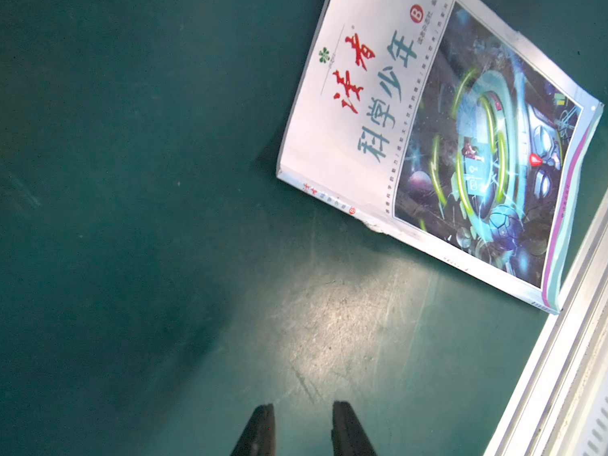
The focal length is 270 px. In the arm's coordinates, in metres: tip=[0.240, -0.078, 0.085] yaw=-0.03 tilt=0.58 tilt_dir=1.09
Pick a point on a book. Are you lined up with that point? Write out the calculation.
Book: at (440, 130)
Where the gripper would land: (272, 335)
Error right in the picture ≈ 0.118 m
Error up in the picture ≈ 0.129 m
Picture right, in the arm's axes = (cos(yaw), sin(yaw)) = (cos(-0.03), sin(-0.03)) = (1.000, -0.030)
Picture up, in the arm's axes = (-sin(yaw), cos(yaw)) = (0.030, 1.000)
Move = error right × picture right + error up × picture up = 0.118 × (1.000, -0.030) + 0.129 × (0.030, 1.000) = (0.122, 0.125) m
New position = tip + move = (0.240, -0.078) + (0.122, 0.125) = (0.362, 0.047) m
Distance to move = √(0.122² + 0.125²) = 0.175 m
Lined up (within 0.02 m)? 0.175 ≥ 0.02, so no
